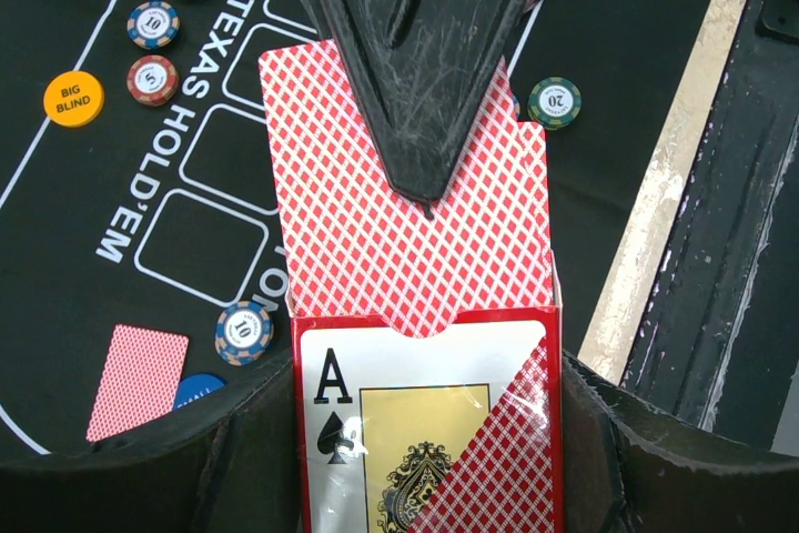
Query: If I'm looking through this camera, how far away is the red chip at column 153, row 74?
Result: Approximately 0.384 meters.
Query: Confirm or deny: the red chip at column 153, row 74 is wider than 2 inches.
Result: No.
